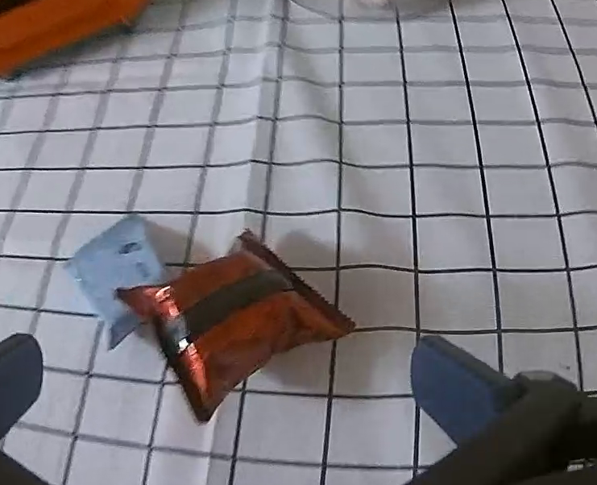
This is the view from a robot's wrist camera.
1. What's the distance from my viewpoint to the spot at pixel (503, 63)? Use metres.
0.428 metres.
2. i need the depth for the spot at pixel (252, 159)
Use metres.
0.401 metres.
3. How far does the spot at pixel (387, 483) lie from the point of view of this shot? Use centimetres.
29.0 centimetres.
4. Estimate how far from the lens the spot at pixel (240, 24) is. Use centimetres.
47.7 centimetres.
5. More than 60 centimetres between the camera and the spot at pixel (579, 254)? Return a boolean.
False
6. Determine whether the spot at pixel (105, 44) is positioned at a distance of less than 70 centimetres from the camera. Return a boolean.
True
